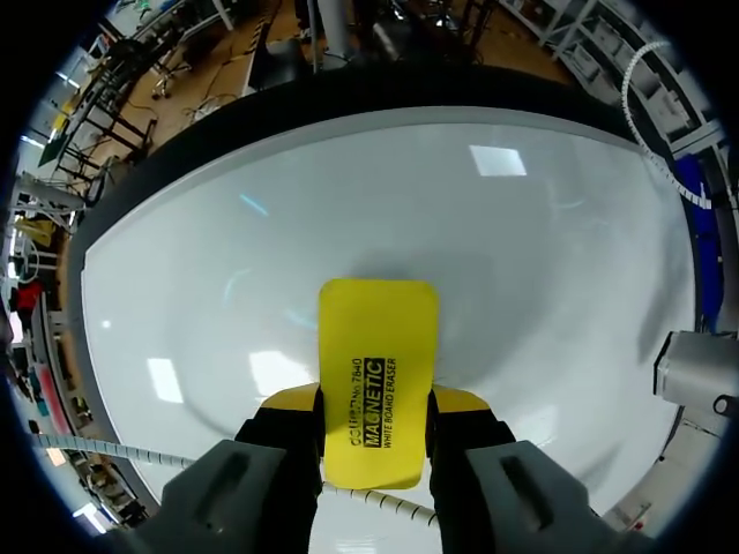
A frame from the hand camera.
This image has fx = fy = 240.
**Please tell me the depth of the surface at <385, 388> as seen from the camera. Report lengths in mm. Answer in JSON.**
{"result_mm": 88}

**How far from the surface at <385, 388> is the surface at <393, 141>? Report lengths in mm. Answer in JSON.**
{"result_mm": 130}

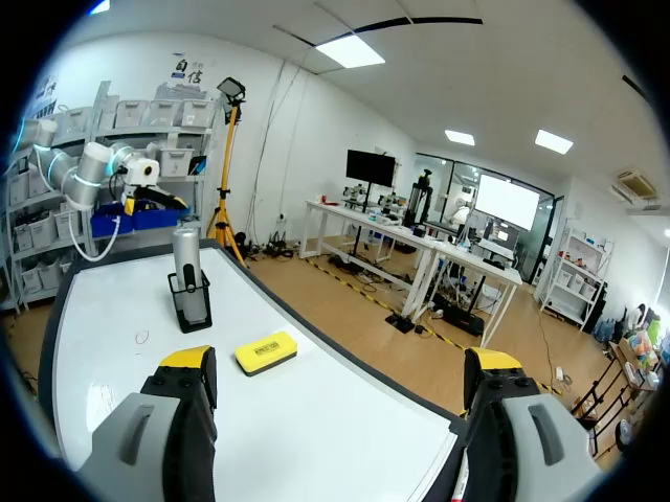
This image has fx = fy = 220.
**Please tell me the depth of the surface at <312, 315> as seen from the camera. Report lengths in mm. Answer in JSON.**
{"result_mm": 1755}

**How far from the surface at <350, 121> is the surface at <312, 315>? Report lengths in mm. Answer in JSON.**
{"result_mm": 3181}

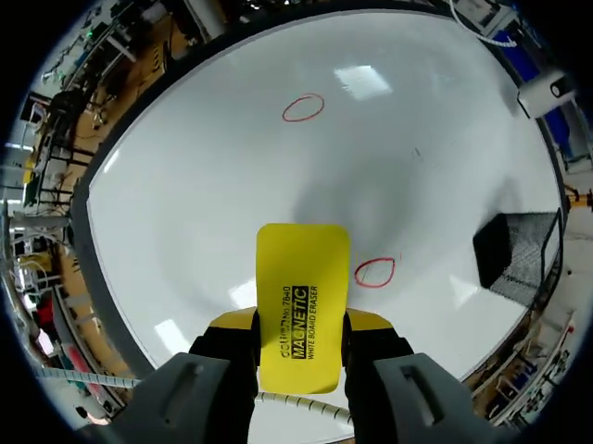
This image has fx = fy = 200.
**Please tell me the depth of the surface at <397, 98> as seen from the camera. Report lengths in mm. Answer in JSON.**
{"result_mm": 151}

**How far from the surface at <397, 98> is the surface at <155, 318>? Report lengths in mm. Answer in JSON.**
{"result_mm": 378}

